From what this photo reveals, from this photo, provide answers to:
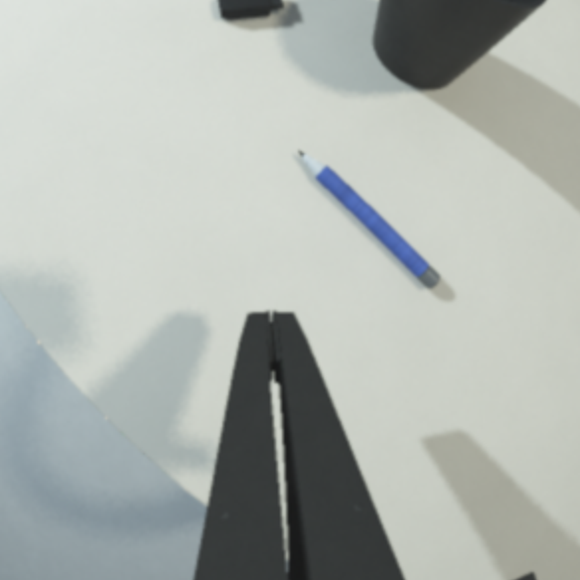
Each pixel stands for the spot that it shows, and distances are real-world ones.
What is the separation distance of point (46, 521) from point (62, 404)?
0.420 meters

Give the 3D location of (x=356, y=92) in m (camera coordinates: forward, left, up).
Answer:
(0.203, -0.042, 0.113)

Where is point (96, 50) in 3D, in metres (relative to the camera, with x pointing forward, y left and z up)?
(0.187, 0.121, 0.146)

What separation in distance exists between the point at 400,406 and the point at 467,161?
143 millimetres

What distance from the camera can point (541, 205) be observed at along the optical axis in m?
0.213

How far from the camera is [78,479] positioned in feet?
3.003

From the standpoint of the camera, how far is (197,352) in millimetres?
184

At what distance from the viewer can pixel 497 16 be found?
0.410ft

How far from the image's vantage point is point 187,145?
0.190 metres

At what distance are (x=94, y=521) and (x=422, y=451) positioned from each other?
1.122 metres

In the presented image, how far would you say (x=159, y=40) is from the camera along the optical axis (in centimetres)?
19.2

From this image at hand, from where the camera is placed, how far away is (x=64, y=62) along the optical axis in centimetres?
18.4

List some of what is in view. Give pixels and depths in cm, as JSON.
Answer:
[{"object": "pen", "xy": [374, 223], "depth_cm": 18.9}, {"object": "cup", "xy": [439, 6], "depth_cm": 13.2}, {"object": "plug", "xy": [249, 0], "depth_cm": 18.9}]

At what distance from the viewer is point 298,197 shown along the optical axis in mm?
195
